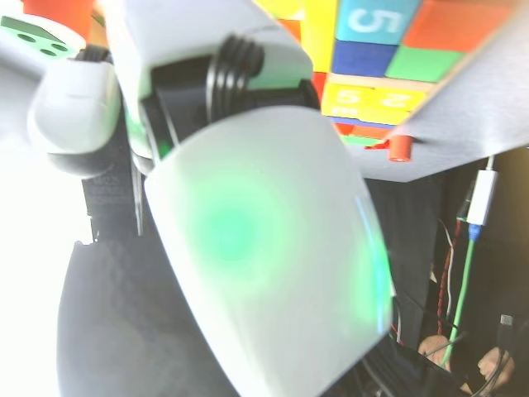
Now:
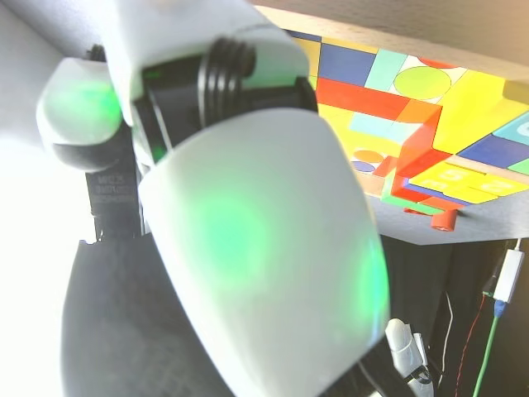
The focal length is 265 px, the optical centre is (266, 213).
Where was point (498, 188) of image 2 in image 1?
[399, 101]
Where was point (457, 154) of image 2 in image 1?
[331, 71]
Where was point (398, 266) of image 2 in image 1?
[391, 208]
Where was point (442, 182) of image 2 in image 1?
[349, 107]
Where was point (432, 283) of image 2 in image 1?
[428, 219]
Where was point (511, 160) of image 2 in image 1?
[380, 66]
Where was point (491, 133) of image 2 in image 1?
[336, 38]
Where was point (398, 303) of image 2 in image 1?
[395, 243]
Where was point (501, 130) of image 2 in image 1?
[340, 32]
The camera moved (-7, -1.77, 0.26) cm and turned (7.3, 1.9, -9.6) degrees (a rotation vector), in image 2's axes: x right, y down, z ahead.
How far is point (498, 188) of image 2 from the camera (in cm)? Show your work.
In image 1: (399, 101)
Lens distortion: too large to triangulate
Depth by eye ≈ 17.1 cm
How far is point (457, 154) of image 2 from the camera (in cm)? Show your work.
In image 1: (331, 71)
Lens distortion: too large to triangulate
Depth by eye ≈ 14.8 cm
